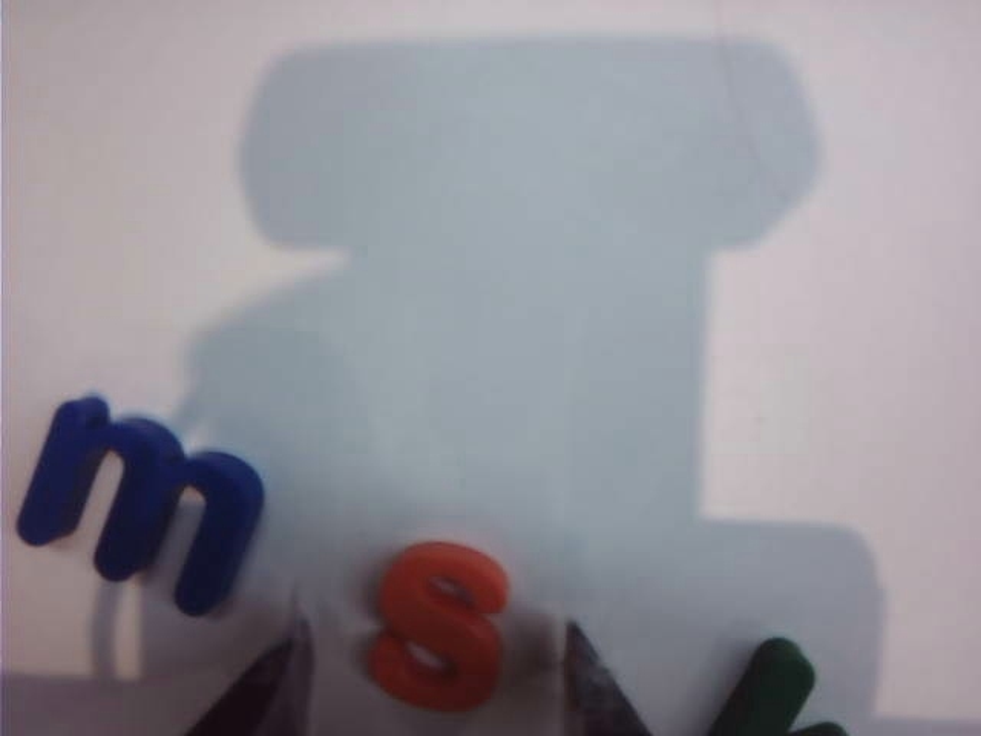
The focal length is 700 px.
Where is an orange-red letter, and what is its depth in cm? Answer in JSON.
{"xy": [440, 583], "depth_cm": 10.4}
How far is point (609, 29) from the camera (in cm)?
9.8
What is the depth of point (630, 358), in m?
0.10
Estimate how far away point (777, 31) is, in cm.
9.7
